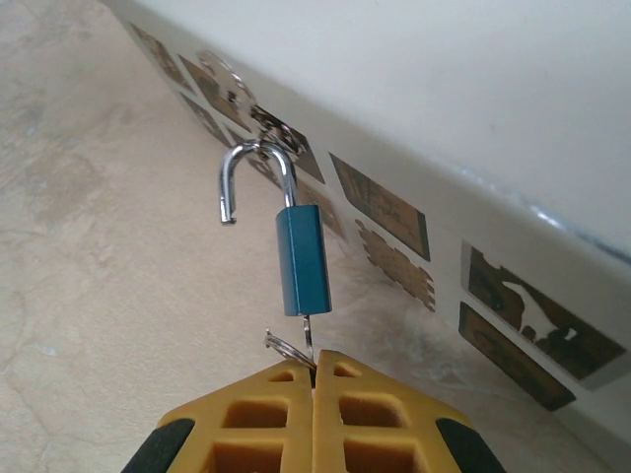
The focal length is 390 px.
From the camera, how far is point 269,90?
3.41 inches

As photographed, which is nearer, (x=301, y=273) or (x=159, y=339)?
(x=301, y=273)

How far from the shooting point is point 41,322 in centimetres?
16.8

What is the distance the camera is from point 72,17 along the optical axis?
0.341m

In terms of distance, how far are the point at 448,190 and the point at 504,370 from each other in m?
0.069

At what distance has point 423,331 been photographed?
0.392ft

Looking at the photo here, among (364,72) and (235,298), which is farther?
(235,298)

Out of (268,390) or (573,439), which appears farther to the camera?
(573,439)

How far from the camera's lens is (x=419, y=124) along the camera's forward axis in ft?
0.203

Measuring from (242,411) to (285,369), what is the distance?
0.046ft

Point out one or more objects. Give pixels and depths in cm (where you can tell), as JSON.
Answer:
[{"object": "padlock", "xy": [301, 261], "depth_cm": 8.5}, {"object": "key", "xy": [307, 332]}, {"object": "box", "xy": [443, 100], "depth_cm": 6.3}]

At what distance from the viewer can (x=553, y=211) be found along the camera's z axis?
0.049m

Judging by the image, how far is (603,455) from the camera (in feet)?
0.294

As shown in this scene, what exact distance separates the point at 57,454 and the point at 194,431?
11.1cm

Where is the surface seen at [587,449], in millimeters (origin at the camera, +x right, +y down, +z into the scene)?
(67, 53, 94)

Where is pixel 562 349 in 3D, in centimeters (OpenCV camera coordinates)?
(4.4, 2.0, 6.8)

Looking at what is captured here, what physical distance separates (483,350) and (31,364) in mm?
172

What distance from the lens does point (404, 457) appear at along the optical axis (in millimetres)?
61
